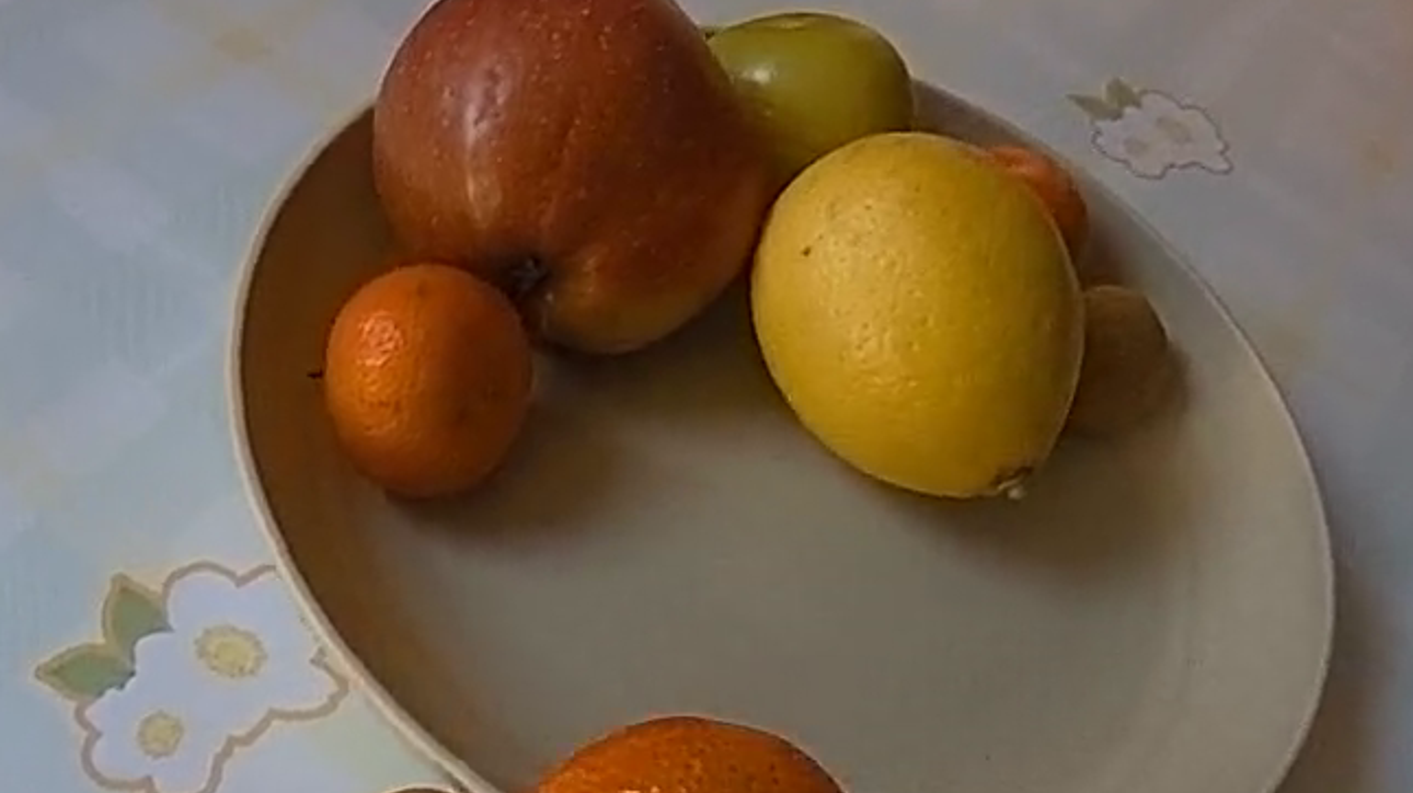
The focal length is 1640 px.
Operator: To guide a person at the camera from the lemon @ (914, 314) to the small mandarin @ (426, 380), do I say go left or right?
A) left
B) right
Robot: A
Operator: Explaining to a person looking back at the camera: is the lemon @ (914, 314) on their left or right relative to the red apple @ (564, 150)?
A) left
B) right
Robot: A
Operator: In standard image coordinates, where y grows downward, which of the lemon @ (914, 314) or the red apple @ (564, 150) has the smaller y value?
A) the lemon
B) the red apple
Robot: B
Operator: Rotate this image 180 degrees: would the red apple @ (564, 150) then appear lower than the lemon @ (914, 314)?
A) yes
B) no
Robot: A
